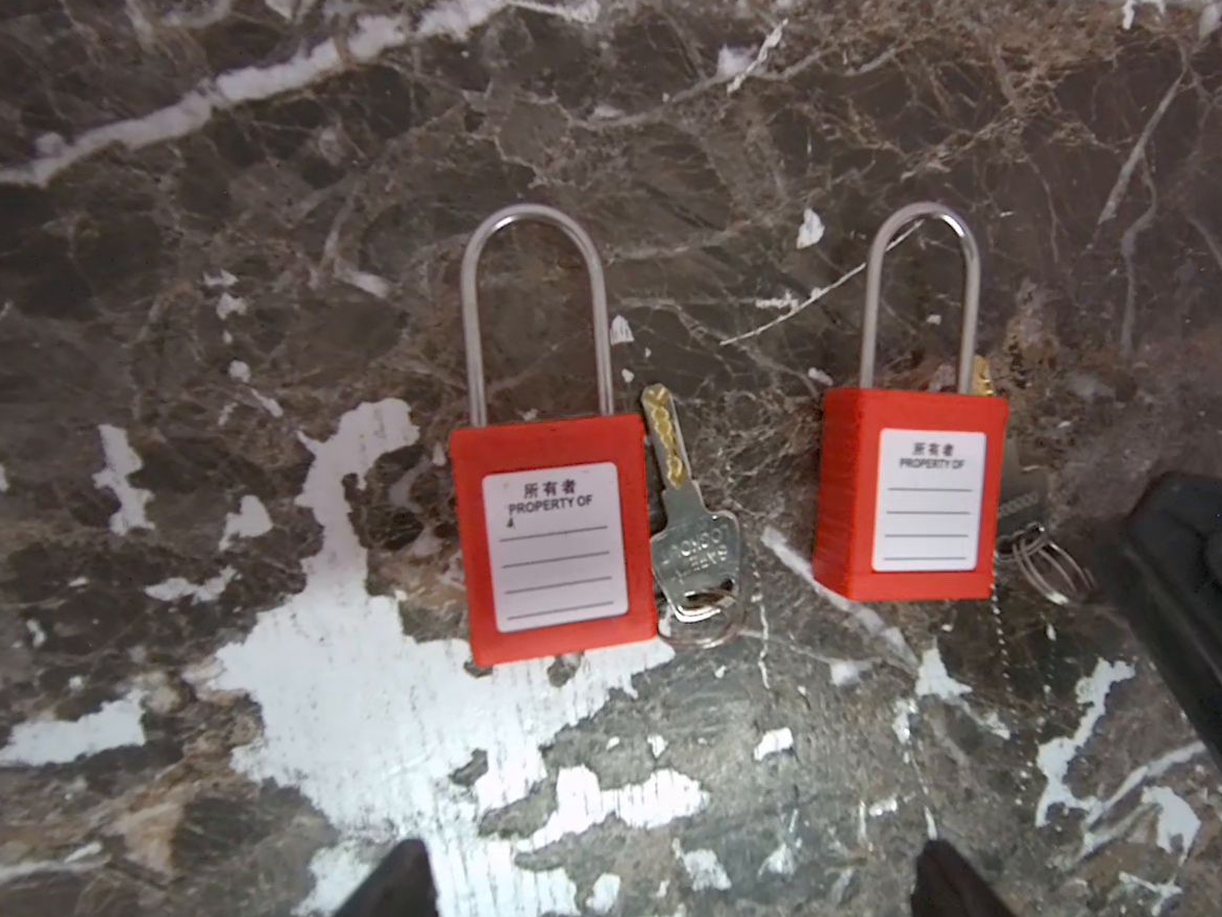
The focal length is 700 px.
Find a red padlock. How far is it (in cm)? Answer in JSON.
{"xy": [551, 478], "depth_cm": 14.0}
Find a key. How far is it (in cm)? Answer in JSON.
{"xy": [697, 548], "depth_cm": 16.7}
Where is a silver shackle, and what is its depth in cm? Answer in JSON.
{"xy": [509, 213], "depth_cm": 14.1}
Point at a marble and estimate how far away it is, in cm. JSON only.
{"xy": [113, 130], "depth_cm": 13.5}
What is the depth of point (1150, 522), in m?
0.134
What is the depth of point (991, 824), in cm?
20.0
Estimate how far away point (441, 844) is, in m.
0.163
